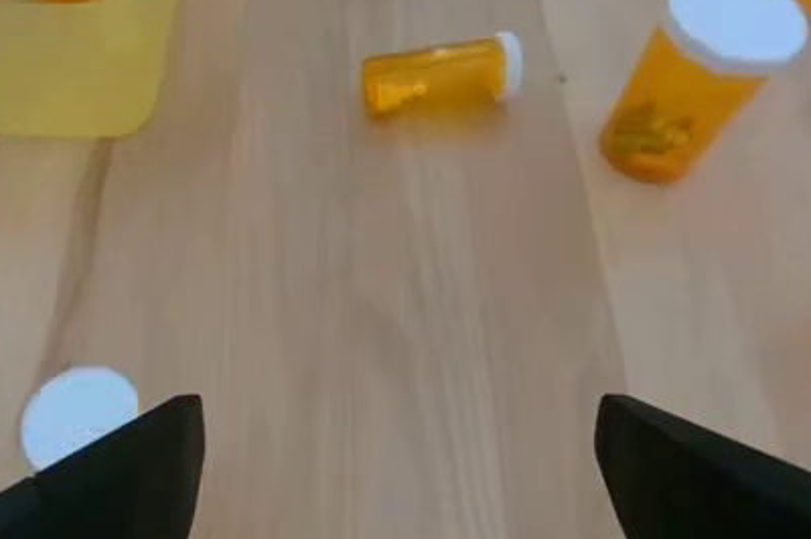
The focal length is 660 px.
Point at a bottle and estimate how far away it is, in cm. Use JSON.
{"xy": [726, 39], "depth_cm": 20.6}
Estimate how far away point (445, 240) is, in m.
0.244
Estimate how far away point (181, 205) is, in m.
0.247
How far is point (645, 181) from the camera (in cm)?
26.0
